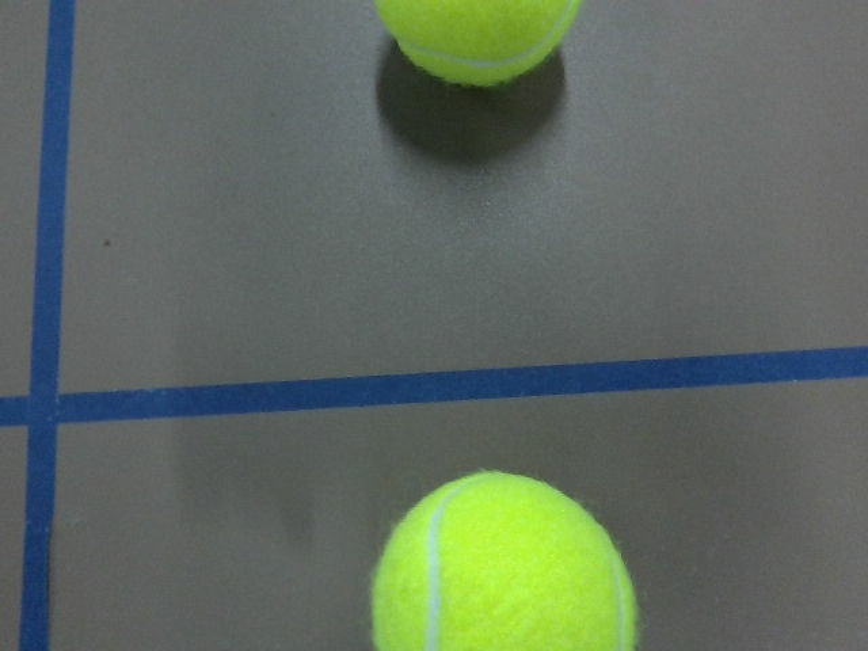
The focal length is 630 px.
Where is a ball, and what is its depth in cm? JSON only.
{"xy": [495, 563], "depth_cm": 15.0}
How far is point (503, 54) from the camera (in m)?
0.19
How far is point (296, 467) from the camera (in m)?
0.21
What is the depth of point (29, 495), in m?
0.21
